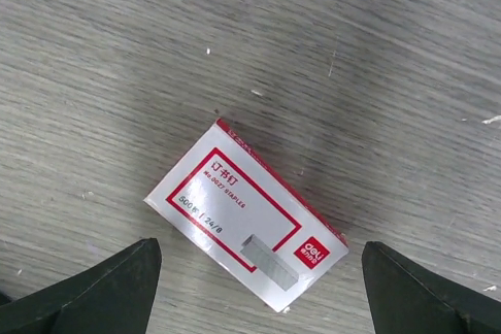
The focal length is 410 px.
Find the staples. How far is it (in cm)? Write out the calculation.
Location: (245, 215)
Endpoints: (181, 158), (311, 285)
Apparent size = sqrt((311 - 181)^2 + (285 - 158)^2) = 182 px
Actual size: about 6.8 cm
Depth = focal length * actual size / apparent size = 410 * 6.8 / 182 = 15.3 cm
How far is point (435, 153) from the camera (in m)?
0.151
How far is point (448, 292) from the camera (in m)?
0.093
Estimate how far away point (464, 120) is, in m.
0.147
